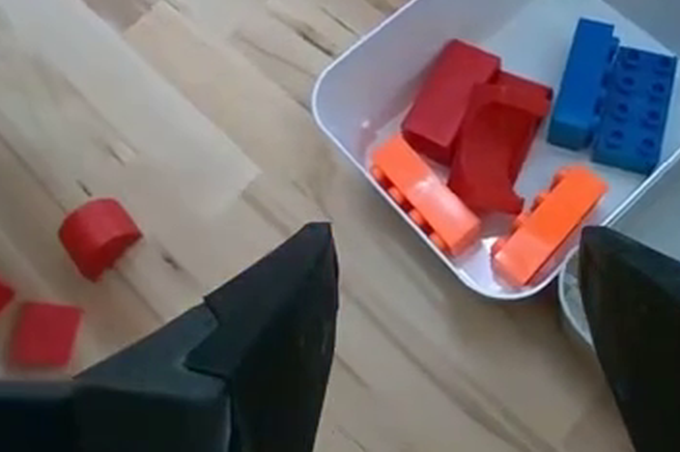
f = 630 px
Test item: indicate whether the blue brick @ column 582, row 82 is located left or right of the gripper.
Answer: The answer is right.
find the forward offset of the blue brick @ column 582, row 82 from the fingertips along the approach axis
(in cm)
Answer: Close to 22.1 cm.
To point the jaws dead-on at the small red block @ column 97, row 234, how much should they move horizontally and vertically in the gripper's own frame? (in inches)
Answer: The gripper should go 7.1 in to the left and 4.4 in down.
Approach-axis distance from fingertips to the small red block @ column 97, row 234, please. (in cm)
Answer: Approximately 20.8 cm.
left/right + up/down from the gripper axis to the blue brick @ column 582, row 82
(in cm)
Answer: The in-plane displacement from the gripper axis to the blue brick @ column 582, row 82 amounts to 8.2 cm to the right and 2.9 cm down.
